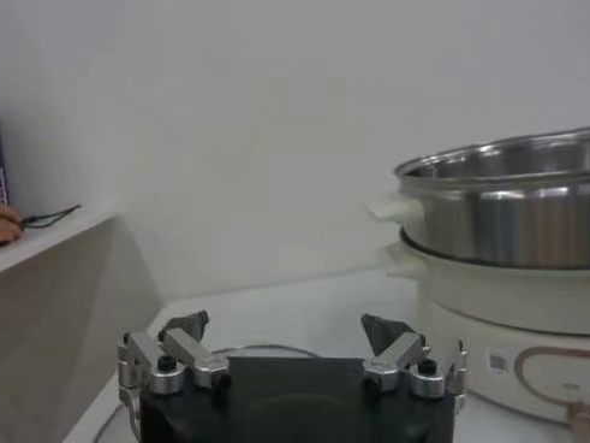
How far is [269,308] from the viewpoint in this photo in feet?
2.225

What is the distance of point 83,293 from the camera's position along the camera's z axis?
802 mm

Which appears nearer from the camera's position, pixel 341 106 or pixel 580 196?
pixel 580 196

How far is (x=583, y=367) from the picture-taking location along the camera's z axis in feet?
1.035

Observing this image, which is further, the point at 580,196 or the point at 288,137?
the point at 288,137

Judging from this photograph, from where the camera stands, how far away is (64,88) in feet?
2.316

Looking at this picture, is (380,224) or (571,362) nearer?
(571,362)

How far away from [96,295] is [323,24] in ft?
2.248

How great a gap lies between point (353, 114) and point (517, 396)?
0.496m

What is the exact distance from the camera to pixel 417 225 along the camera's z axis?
0.391m

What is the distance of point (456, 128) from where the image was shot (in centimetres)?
70.2

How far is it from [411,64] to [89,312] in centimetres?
79.3

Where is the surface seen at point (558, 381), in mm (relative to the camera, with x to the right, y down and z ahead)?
(210, 127, 326)

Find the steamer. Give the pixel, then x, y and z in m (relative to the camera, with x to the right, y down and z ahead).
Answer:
(534,230), at (0.178, 0.007, 0.304)

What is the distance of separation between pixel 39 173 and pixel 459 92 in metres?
0.795

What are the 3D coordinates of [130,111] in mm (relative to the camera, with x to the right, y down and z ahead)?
(-305, -203, 712)

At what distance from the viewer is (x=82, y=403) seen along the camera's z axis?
0.872 meters

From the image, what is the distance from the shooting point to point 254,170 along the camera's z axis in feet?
2.399
